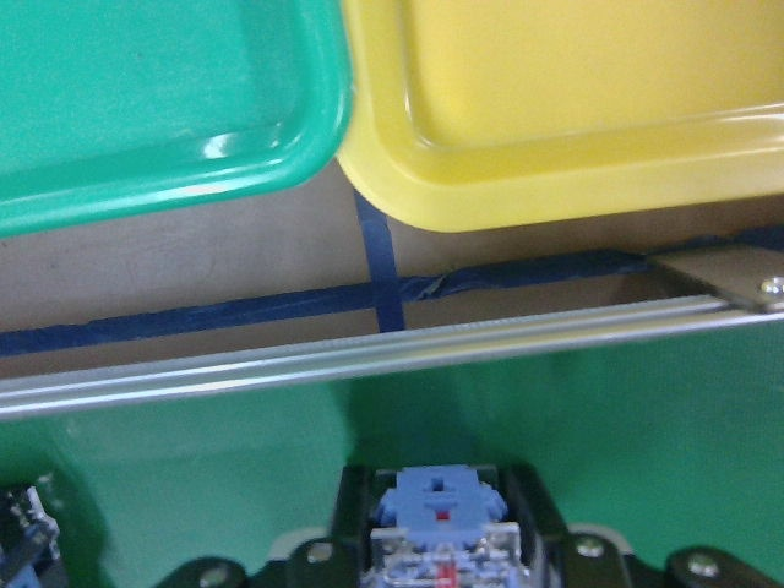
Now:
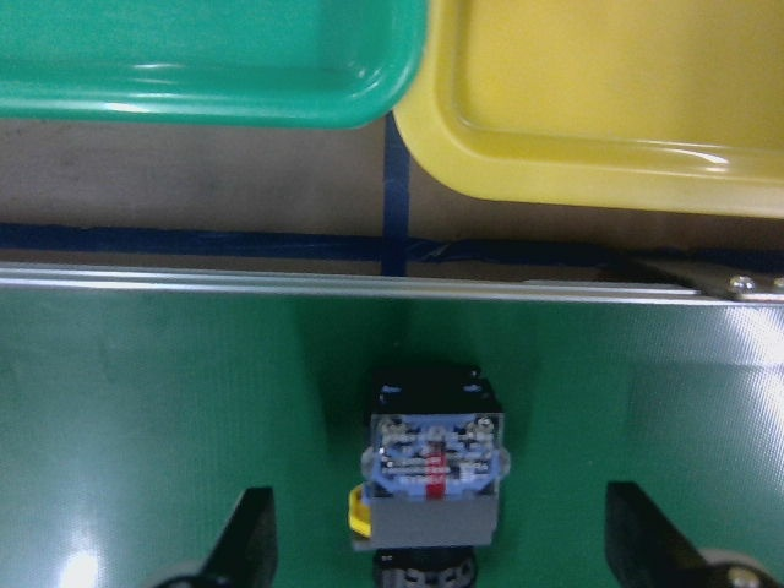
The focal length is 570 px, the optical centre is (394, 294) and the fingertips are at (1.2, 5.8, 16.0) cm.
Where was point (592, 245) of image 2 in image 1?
[610, 249]
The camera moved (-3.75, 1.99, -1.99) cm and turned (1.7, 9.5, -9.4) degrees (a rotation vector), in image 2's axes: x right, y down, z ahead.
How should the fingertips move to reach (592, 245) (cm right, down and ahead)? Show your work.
Match in image 1: (610, 249)
Lens distortion: small
With the camera's turn undone = (610, 249) rotated by (-1.7, -9.5, 9.4) degrees = (510, 294)
Disparity in x = 510 - 592 = -82 px
Pixels from centre = 510 - 394 = 116 px
Depth = (focal length × move right - pixels from centre × move ahead) / disparity = (570 × (-3.75) - 116 × (-1.99)) / (-82) = (-2137.5 - (-230.84)) / (-82) = -1906.66 / (-82) = 23.3 cm
Right of the camera = (x - centre x) × depth / focal length = (592 - 394) × 23.3 / 570 = 8.1 cm
Down from the camera = (y - centre y) × depth / focal length = (245 - 294) × 23.3 / 570 = -2.0 cm
From the fingertips = (right, down, depth) - fingertips = (8.1, -2.0, 23.3) - (1.2, 5.8, 16.0) = (6.9, -7.8, 7.3) cm
Between the fingers? no
